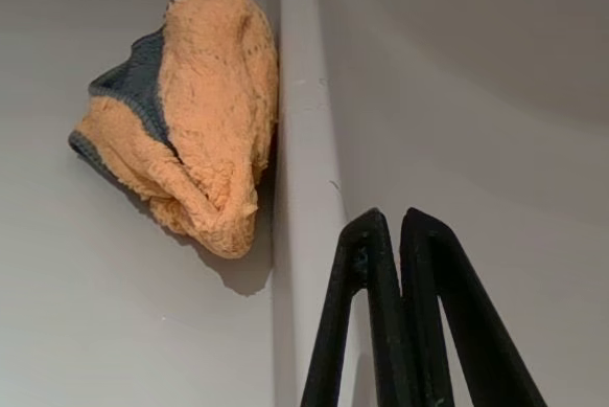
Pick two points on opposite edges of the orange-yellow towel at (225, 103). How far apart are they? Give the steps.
True size ~ 7.2 cm
Endpoints: (141, 201), (275, 46)
Size in pixels = sqrt((275 - 141)**2 + (201 - 46)**2) = 205 px
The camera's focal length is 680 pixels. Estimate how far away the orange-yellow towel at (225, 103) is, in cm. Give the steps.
Distance from the camera = focal length * true size / size in pixels = 680 * 7.2 / 205 = 23.9 cm
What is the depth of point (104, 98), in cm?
24.7
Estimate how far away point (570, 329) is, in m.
0.275
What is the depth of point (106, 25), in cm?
36.8
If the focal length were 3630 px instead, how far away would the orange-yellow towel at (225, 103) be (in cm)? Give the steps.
Distance from the camera = focal length * true size / size in pixels = 3630 * 7.2 / 205 = 127.5 cm
